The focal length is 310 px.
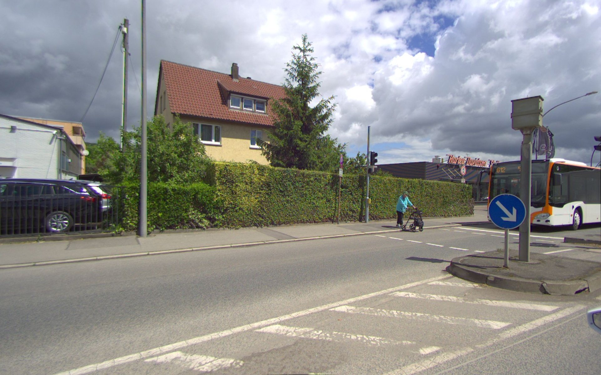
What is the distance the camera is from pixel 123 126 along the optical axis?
10115 mm

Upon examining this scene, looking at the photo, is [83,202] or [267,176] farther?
[267,176]

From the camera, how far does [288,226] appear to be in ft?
37.3

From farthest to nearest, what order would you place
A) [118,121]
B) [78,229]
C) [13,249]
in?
[118,121]
[78,229]
[13,249]

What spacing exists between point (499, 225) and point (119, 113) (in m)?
10.8

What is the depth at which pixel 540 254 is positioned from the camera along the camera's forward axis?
6504 millimetres

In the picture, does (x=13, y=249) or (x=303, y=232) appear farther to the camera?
(x=303, y=232)

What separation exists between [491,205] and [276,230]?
21.2 ft

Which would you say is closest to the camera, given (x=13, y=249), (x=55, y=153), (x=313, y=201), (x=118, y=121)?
(x=13, y=249)

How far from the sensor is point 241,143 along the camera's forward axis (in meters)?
24.4

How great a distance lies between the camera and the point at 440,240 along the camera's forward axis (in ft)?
30.4

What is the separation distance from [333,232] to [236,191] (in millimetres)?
3579

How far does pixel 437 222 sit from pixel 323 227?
6.09 meters

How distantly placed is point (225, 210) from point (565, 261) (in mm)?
8957

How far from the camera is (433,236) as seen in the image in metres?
10.1

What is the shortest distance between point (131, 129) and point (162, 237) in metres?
4.21

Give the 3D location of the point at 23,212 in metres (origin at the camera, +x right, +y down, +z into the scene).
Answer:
(-6.94, 0.54, 7.65)

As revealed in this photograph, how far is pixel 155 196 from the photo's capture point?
30.2ft

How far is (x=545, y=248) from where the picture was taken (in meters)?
8.14

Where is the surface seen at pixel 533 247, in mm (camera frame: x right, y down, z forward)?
(6240, 1486, 8323)

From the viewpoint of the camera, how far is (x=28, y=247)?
22.6ft

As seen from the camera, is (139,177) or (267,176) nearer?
(139,177)

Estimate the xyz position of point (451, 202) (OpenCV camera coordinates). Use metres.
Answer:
(8.96, 0.76, 18.52)
